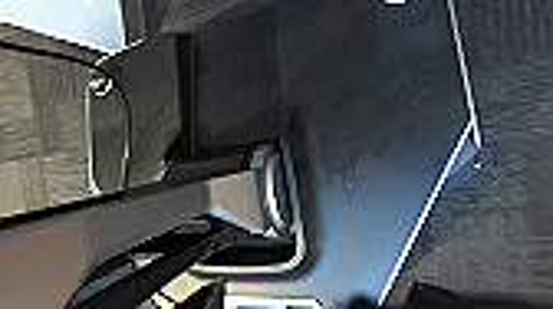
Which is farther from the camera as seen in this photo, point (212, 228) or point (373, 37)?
point (373, 37)

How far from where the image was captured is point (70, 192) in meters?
0.997

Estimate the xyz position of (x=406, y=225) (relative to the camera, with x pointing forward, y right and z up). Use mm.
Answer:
(359, 173, -85)

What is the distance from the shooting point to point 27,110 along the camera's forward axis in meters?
1.030

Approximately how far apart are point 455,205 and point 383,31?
43.2 cm

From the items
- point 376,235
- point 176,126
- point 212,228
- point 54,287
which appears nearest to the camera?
point 54,287

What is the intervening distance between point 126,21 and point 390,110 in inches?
33.33

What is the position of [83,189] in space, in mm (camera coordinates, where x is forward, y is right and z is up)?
(975, -630, -109)

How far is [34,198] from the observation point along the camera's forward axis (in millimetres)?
1066

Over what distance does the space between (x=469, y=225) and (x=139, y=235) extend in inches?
25.83

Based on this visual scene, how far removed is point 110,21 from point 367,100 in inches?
28.45

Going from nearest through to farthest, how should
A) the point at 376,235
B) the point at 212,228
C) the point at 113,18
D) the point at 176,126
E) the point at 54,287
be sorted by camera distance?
the point at 54,287
the point at 212,228
the point at 376,235
the point at 176,126
the point at 113,18

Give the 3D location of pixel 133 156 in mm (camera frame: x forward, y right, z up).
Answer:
(532, -251, 2)

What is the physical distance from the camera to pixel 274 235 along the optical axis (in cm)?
35.5

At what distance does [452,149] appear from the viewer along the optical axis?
347 mm

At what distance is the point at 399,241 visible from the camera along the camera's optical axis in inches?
14.21

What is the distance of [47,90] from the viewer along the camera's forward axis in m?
0.986

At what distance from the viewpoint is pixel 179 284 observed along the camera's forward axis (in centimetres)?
47.7

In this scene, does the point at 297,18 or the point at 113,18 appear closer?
the point at 297,18

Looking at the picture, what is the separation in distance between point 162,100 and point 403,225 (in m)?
0.432

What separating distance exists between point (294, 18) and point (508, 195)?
543 mm

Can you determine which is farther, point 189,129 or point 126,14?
point 126,14

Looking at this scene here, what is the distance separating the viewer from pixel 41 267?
13.8 centimetres
